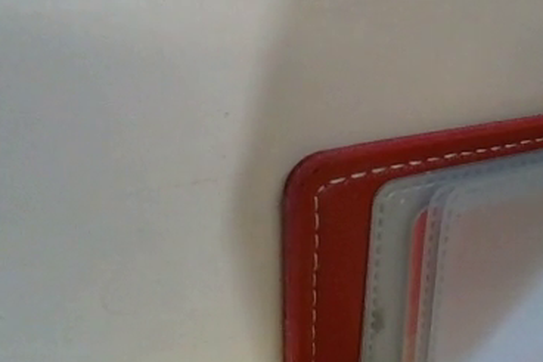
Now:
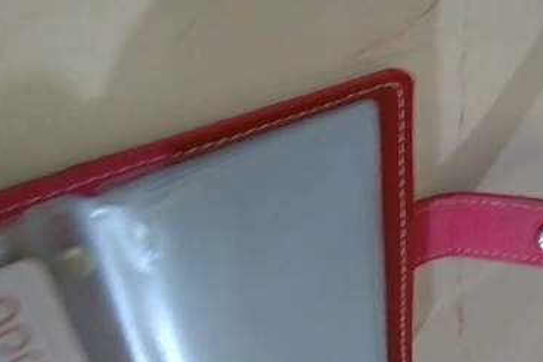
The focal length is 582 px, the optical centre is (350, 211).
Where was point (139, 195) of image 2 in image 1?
out of view
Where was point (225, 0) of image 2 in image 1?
out of view
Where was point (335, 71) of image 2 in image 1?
out of view
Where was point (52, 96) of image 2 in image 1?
out of view
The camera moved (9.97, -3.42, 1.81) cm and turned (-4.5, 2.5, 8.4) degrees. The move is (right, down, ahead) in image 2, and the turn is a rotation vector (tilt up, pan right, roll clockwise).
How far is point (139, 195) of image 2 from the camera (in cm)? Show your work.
Same point in image 1: out of view, so can't triangulate
Depth ≈ 9.6 cm
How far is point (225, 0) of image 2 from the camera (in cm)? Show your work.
Same point in image 1: out of view, so can't triangulate
Depth ≈ 10.0 cm
